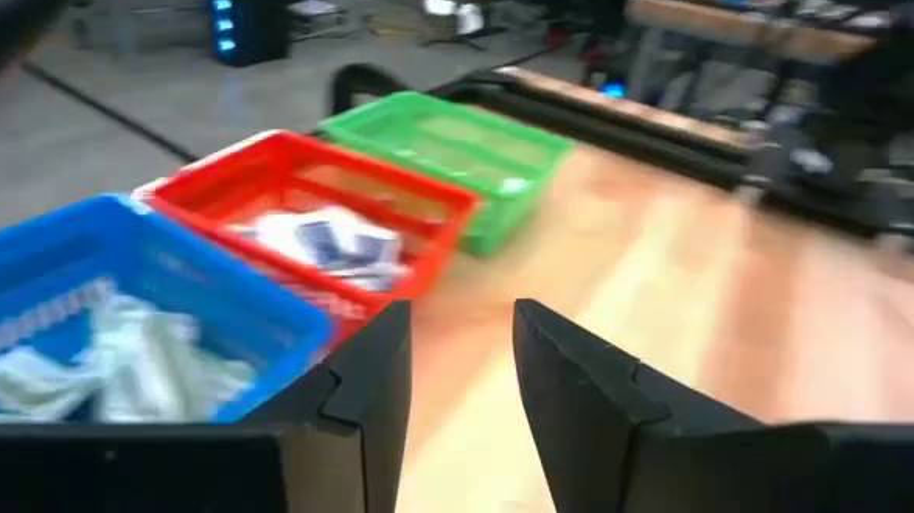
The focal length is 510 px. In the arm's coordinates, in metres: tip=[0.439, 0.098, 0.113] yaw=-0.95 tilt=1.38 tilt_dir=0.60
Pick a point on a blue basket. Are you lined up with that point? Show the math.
Blue basket: pixel (10, 288)
Where the gripper would land if lowered straight down: below the picture
Offset right in the picture ≈ -0.191 m
Offset up in the picture ≈ 0.099 m
Picture right, in the arm's axes = (cos(yaw), sin(yaw)) = (cos(-0.95), sin(-0.95)) = (0.582, -0.813)
Picture up, in the arm's axes = (-sin(yaw), cos(yaw)) = (0.813, 0.582)
Move = offset right * picture right + offset up * picture up = -0.191 * (0.582, -0.813) + 0.099 * (0.813, 0.582) = (-0.031, 0.213) m
Goal = tip + move = (0.439, 0.098) + (-0.031, 0.213) = (0.408, 0.311) m
Length of the move = sqrt((-0.031)^2 + 0.213^2) = 0.215 m
Lined up (within 0.02 m)? 0.215 >= 0.02, so no
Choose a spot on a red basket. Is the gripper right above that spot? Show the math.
Red basket: pixel (294, 173)
Where the gripper would land if lowered straight down: below the picture
Offset right in the picture ≈ -0.091 m
Offset up in the picture ≈ 0.239 m
Picture right, in the arm's axes = (cos(yaw), sin(yaw)) = (cos(-0.95), sin(-0.95)) = (0.582, -0.813)
Picture up, in the arm's axes = (-sin(yaw), cos(yaw)) = (0.813, 0.582)
Move = offset right * picture right + offset up * picture up = -0.091 * (0.582, -0.813) + 0.239 * (0.813, 0.582) = (0.141, 0.213) m
Goal = tip + move = (0.439, 0.098) + (0.141, 0.213) = (0.580, 0.311) m
Length of the move = sqrt(0.141^2 + 0.213^2) = 0.255 m
Lined up (within 0.02 m)? 0.255 >= 0.02, so no
